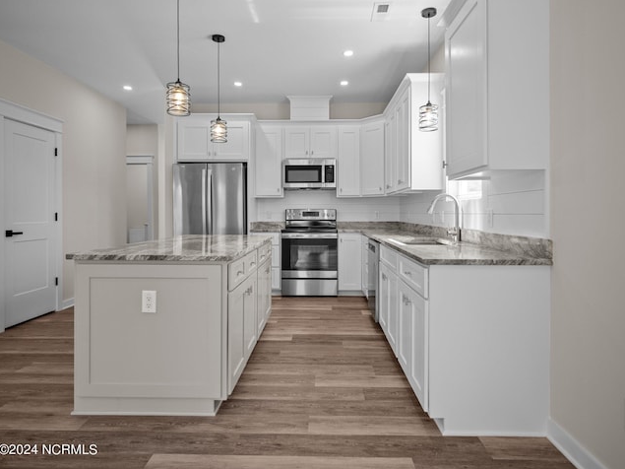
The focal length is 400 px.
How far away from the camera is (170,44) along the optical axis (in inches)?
156

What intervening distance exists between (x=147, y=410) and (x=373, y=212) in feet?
14.5

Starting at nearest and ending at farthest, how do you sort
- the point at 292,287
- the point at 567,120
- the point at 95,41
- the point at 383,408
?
the point at 567,120, the point at 383,408, the point at 95,41, the point at 292,287

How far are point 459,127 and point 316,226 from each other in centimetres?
375

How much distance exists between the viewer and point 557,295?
193 centimetres

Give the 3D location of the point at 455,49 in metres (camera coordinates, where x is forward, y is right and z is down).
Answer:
(2.38, 0.85, -1.10)

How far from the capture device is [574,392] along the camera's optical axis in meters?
1.80

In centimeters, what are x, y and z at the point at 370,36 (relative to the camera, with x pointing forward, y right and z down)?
(379, 55, -188)

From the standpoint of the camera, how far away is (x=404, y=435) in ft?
6.56

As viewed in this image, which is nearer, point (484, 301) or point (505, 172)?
point (484, 301)

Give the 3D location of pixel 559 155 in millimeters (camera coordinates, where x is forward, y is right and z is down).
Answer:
(1918, 1187, -381)

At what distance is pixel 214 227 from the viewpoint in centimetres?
532

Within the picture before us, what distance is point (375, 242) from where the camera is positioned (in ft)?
13.4

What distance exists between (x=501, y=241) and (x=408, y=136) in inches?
69.5

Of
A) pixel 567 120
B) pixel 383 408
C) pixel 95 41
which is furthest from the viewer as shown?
pixel 95 41

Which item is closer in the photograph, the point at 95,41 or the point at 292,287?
the point at 95,41

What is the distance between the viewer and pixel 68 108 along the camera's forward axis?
4.81 metres

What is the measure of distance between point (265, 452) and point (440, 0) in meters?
3.39

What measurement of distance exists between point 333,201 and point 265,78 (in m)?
2.02

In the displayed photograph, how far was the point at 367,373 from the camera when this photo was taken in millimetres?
2790

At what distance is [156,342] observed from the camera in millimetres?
2181

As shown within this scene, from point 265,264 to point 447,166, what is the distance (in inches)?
73.7
